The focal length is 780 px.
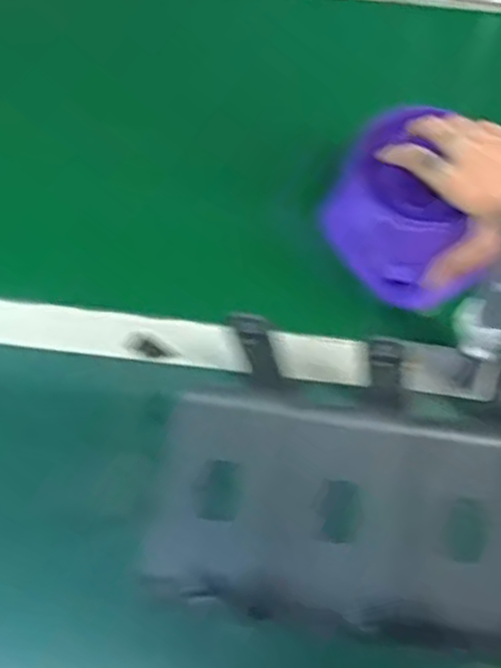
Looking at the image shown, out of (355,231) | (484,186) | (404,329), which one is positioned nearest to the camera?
(484,186)

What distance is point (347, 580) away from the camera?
1.846 ft

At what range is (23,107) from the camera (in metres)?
0.770

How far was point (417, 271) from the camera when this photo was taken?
0.601m

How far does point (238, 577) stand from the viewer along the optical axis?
1.854 ft

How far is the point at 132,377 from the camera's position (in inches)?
24.63

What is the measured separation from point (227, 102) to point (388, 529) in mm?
429

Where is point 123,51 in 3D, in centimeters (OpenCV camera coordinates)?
(-12.7, -27.8, 74.6)

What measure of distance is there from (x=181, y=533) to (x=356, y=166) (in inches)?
11.50

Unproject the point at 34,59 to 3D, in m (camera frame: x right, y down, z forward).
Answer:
(-0.213, -0.268, 0.746)

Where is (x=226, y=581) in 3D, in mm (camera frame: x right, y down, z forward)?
(-14, 158, 564)

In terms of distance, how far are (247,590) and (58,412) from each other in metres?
0.185

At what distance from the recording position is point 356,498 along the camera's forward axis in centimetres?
58.1

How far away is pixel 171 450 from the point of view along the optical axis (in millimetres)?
598

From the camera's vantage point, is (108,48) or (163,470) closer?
(163,470)

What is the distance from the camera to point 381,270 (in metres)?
0.628

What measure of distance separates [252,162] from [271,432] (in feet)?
0.963

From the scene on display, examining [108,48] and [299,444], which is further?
[108,48]

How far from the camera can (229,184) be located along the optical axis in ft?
2.557

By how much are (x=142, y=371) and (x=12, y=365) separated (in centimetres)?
9.8

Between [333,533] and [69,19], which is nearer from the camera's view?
[333,533]

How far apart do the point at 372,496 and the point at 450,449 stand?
0.217ft

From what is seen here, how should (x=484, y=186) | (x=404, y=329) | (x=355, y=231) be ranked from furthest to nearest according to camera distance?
1. (x=404, y=329)
2. (x=355, y=231)
3. (x=484, y=186)
